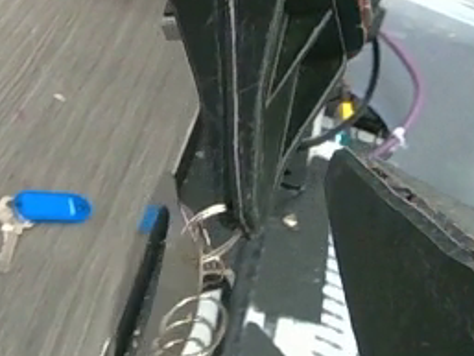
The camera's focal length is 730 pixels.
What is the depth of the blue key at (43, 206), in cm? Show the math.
Actual size ≈ 4.7 cm
Endpoints: (13, 205), (90, 209)
Apparent size = √((90 − 13)² + (209 − 205)²) = 77 px
Distance = focal length × actual size / apparent size = 730 × 4.7 / 77 = 44.6 cm
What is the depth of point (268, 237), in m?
0.471
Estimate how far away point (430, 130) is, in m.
0.612
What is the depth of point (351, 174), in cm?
13.2
